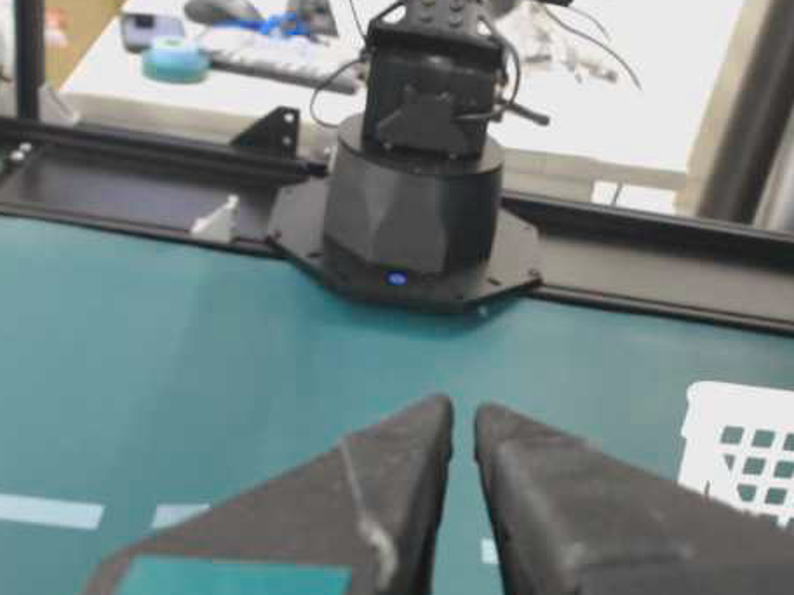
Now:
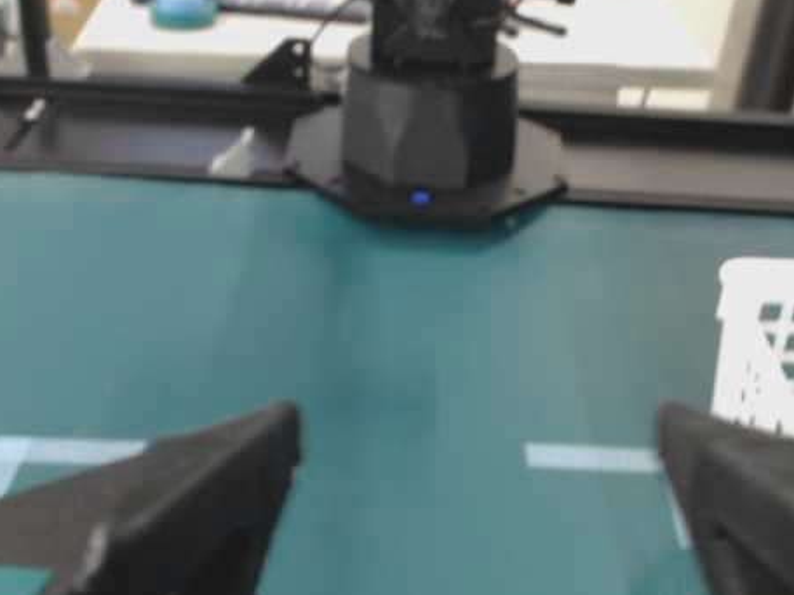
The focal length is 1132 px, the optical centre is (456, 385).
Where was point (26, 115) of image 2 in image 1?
[12, 157]
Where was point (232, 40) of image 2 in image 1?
[221, 99]
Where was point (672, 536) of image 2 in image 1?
out of view
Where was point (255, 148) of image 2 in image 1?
[238, 213]
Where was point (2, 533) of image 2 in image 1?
on the gripper
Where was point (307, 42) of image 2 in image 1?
[297, 112]
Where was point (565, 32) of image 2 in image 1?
[547, 121]
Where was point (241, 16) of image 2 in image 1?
[231, 74]
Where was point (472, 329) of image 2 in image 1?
hidden
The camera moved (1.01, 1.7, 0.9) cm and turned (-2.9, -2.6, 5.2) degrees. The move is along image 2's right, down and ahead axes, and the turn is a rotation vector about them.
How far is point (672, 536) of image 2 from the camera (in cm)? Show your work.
In image 1: out of view, so can't triangulate
Depth by eye ≈ 53.5 cm
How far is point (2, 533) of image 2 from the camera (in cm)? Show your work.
In image 1: it moves with the camera, so can't triangulate
Depth by eye ≈ 9.5 cm
